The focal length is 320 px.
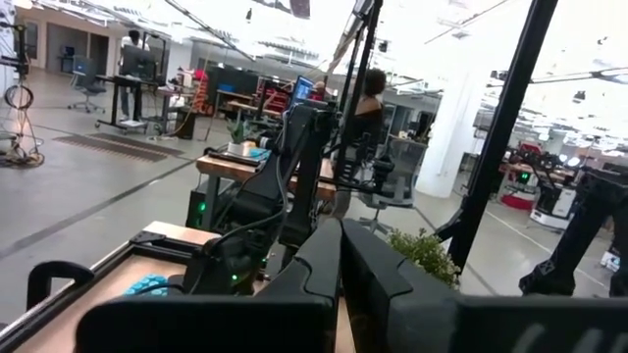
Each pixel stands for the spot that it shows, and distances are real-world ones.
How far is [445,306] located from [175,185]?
158.30 inches

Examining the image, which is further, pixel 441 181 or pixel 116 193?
pixel 441 181

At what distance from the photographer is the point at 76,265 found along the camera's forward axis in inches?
22.29

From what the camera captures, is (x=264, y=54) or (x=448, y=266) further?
(x=264, y=54)

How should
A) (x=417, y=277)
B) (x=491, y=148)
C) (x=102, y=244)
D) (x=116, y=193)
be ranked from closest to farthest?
(x=417, y=277), (x=491, y=148), (x=102, y=244), (x=116, y=193)

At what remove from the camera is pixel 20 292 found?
167.6cm

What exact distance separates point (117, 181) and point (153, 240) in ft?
10.45

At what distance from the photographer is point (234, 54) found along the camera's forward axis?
5.24 metres

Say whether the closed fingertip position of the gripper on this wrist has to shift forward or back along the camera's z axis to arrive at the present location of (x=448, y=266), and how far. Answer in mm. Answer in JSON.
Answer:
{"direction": "forward", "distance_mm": 469}

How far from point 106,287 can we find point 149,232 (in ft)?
0.69

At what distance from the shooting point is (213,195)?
1.93 metres

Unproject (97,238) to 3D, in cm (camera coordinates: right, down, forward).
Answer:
(-160.8, 43.9, 231.6)

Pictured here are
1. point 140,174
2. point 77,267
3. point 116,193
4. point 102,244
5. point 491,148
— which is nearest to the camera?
point 77,267

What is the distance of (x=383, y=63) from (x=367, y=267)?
5.42 meters

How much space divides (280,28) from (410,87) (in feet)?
7.54

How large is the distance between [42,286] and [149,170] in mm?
3861

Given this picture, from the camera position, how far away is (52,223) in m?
2.39

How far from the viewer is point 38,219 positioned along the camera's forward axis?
7.849ft

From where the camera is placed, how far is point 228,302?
3.5cm

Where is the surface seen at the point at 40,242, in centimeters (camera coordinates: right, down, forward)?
(-185.8, 42.9, 212.0)

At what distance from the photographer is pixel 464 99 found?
4.85 metres

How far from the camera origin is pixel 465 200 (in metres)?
0.70

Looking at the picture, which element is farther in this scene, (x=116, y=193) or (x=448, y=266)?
(x=116, y=193)

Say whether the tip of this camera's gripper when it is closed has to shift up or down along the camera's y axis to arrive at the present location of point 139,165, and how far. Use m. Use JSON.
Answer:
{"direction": "up", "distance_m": 0.201}

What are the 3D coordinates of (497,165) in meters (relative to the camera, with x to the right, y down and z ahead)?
(0.384, -0.030, 0.666)

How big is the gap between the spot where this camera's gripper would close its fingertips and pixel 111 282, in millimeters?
668

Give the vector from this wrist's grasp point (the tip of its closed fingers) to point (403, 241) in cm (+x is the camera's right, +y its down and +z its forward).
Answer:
(15.8, 10.1, 49.8)
